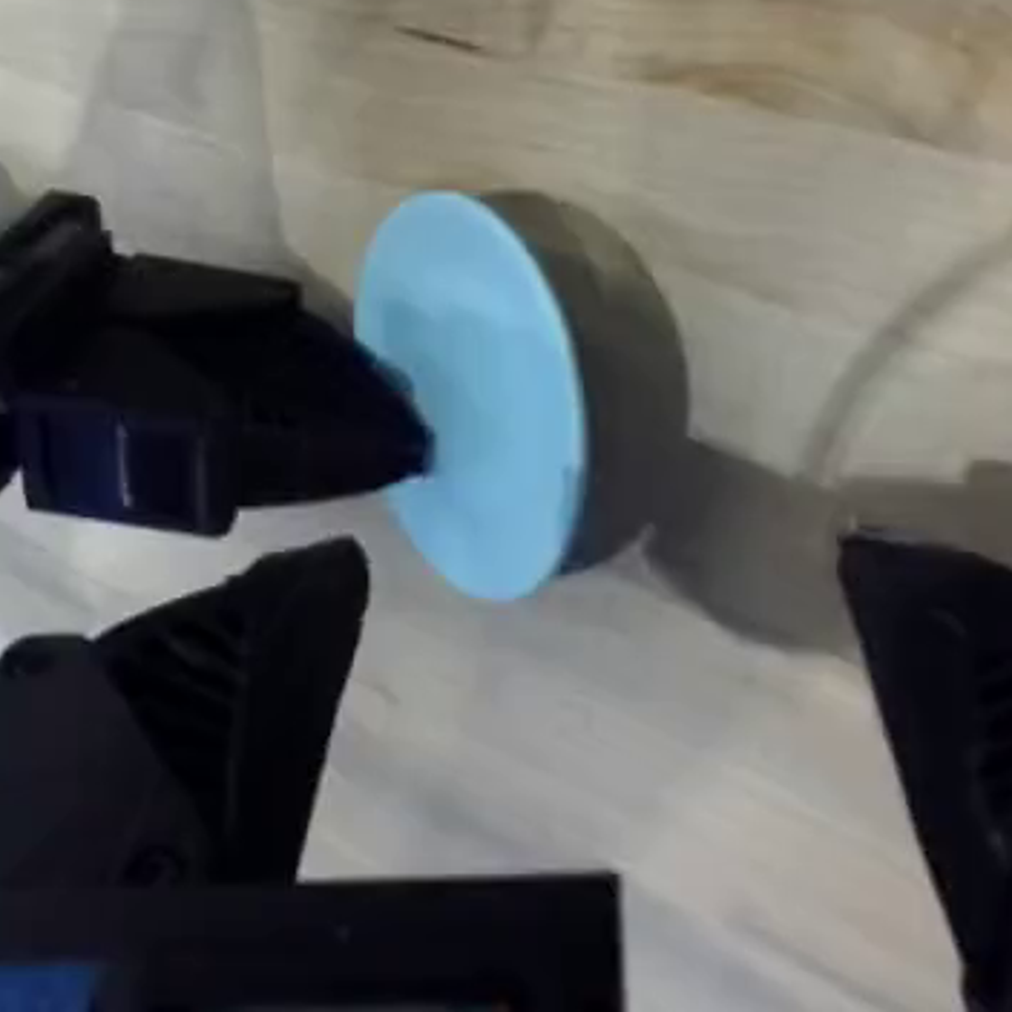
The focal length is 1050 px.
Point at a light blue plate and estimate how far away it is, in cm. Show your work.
Pixel: (458, 317)
Edges: (437, 193), (515, 597)
Size in the image = sqrt((515 - 437)^2 + (597 - 193)^2) = 411 px
True size ≈ 11.1 cm
Distance = focal length * true size / size in the image = 1050 * 11.1 / 411 = 28.4 cm
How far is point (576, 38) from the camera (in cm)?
28.7
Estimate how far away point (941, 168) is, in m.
0.25
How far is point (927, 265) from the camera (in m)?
0.26
